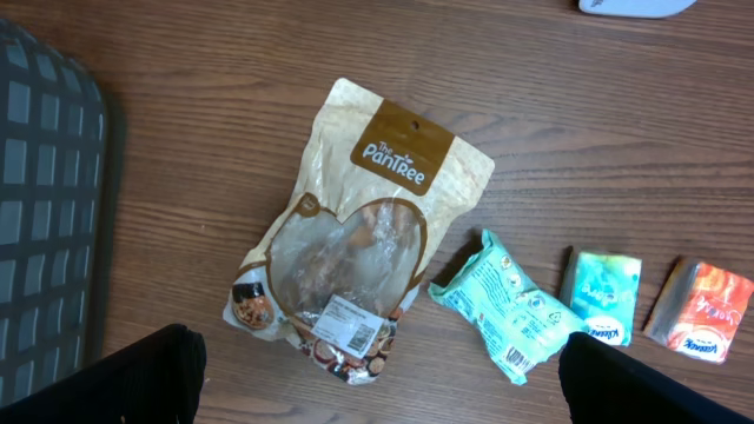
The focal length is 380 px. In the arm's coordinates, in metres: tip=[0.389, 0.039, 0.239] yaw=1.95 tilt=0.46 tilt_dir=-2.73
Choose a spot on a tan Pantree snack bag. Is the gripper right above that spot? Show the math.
Tan Pantree snack bag: pixel (394, 176)
Going straight down, the gripper lands at: (381, 254)
Error right in the picture: about 0.009 m
Error up in the picture: about 0.064 m
Picture right, in the arm's axes = (cos(yaw), sin(yaw)) = (cos(1.95), sin(1.95)) = (-0.370, 0.929)
Picture up, in the arm's axes = (-sin(yaw), cos(yaw)) = (-0.929, -0.370)
Move = error right * picture right + error up * picture up = 0.009 * (-0.370, 0.929) + 0.064 * (-0.929, -0.370) = (-0.063, -0.015) m
New position = tip + move = (0.389, 0.039) + (-0.063, -0.015) = (0.326, 0.024) m
Length of the move = sqrt((-0.063)^2 + (-0.015)^2) = 0.065 m
Lined up (within 0.02 m)? 0.065 >= 0.02, so no
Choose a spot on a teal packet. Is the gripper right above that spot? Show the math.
Teal packet: pixel (524, 323)
Going straight down, the gripper lands at: (381, 254)
Error right in the picture: about 0.117 m
Error up in the picture: about -0.054 m
Picture right, in the arm's axes = (cos(yaw), sin(yaw)) = (cos(1.95), sin(1.95)) = (-0.370, 0.929)
Picture up, in the arm's axes = (-sin(yaw), cos(yaw)) = (-0.929, -0.370)
Move = error right * picture right + error up * picture up = 0.117 * (-0.370, 0.929) + (-0.054) * (-0.929, -0.370) = (0.007, 0.129) m
New position = tip + move = (0.389, 0.039) + (0.007, 0.129) = (0.396, 0.168) m
Length of the move = sqrt(0.007^2 + 0.129^2) = 0.129 m
Lined up (within 0.02 m)? 0.129 >= 0.02, so no
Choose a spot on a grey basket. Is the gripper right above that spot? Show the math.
Grey basket: pixel (53, 117)
Going straight down, the gripper lands at: (381, 254)
Error right in the picture: about -0.216 m
Error up in the picture: about 0.096 m
Picture right, in the arm's axes = (cos(yaw), sin(yaw)) = (cos(1.95), sin(1.95)) = (-0.370, 0.929)
Picture up, in the arm's axes = (-sin(yaw), cos(yaw)) = (-0.929, -0.370)
Move = error right * picture right + error up * picture up = -0.216 * (-0.370, 0.929) + 0.096 * (-0.929, -0.370) = (-0.009, -0.236) m
New position = tip + move = (0.389, 0.039) + (-0.009, -0.236) = (0.380, -0.197) m
Length of the move = sqrt((-0.009)^2 + (-0.236)^2) = 0.236 m
Lined up (within 0.02 m)? 0.236 >= 0.02, so no
